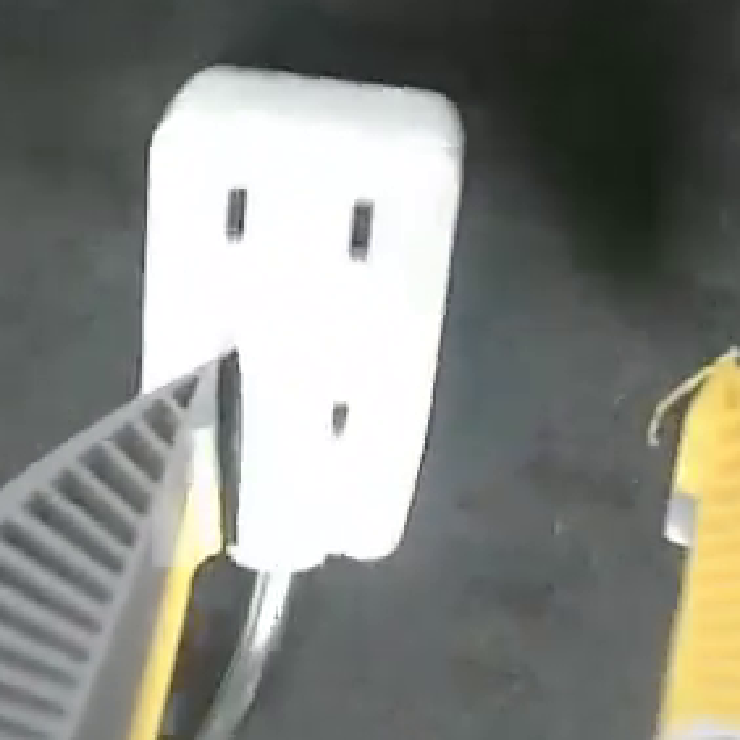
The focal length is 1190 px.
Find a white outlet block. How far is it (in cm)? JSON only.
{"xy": [305, 192], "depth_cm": 12.1}
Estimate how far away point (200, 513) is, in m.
0.115
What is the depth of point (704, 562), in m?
0.095
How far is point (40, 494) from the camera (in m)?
0.104
